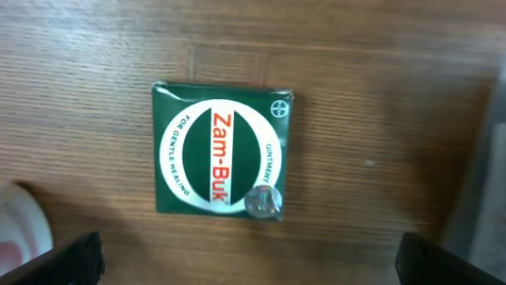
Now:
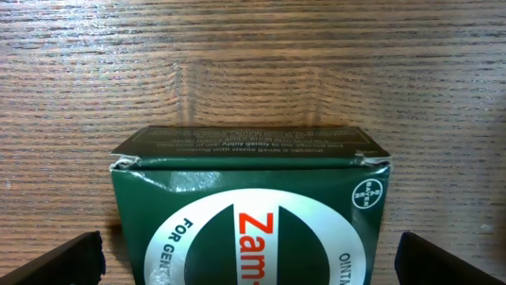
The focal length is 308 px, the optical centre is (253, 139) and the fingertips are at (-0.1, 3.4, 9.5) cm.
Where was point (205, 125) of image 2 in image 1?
[201, 80]
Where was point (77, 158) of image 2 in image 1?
[125, 96]
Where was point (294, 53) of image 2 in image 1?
[252, 43]
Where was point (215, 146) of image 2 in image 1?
[205, 84]
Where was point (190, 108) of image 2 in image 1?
[193, 70]
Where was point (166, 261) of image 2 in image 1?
[173, 142]
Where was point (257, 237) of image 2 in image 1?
[222, 128]
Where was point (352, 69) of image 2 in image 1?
[284, 55]
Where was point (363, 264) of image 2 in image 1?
[280, 153]
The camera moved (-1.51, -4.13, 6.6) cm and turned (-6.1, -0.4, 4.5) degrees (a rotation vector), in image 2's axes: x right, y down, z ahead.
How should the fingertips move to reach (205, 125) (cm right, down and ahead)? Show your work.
Same point in image 1: (201, 80)
Lens distortion: small
Corrected for the turn = (201, 80) rotated by (6.1, 0.4, -4.5) degrees = (196, 50)
Shift in y = 50 - 125 = -75 px
Pixels from centre = 50 - 139 = -89 px
Depth = (focal length * move down - pixels from centre * move ahead) / shift = (308 * (-4.13) - (-89) * 6.6) / (-75) = (-1272.04 - (-587.4)) / (-75) = -684.64 / (-75) = 9.1 cm
Right of the camera = (x - centre x) * depth / focal length = (205 - 253) * 9.1 / 308 = -1.4 cm
Down from the camera = (y - centre y) * depth / focal length = (125 - 139) * 9.1 / 308 = -0.4 cm
From the fingertips = (right, down, depth) - fingertips = (-1.4, -0.4, 9.1) - (-0.1, 3.4, 9.5) = (-1.3, -3.8, -0.4) cm
Would the fingertips close on that exact spot? no
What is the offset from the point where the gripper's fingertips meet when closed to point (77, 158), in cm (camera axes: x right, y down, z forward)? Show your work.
Same point in image 1: (125, 96)
Lens distortion: small
Corrected for the turn = (125, 96) rotated by (6.1, 0.4, -4.5) degrees = (121, 73)
Shift in y = 73 - 158 = -85 px
Pixels from centre = 73 - 139 = -66 px
Depth = (focal length * move down - pixels from centre * move ahead) / shift = (308 * (-4.13) - (-66) * 6.6) / (-85) = (-1272.04 - (-435.6)) / (-85) = -836.44 / (-85) = 9.8 cm
Right of the camera = (x - centre x) * depth / focal length = (77 - 253) * 9.8 / 308 = -5.6 cm
Down from the camera = (y - centre y) * depth / focal length = (158 - 139) * 9.8 / 308 = 0.6 cm
From the fingertips = (right, down, depth) - fingertips = (-5.6, 0.6, 9.8) - (-0.1, 3.4, 9.5) = (-5.5, -2.8, 0.3) cm
Would the fingertips close on that exact spot? no
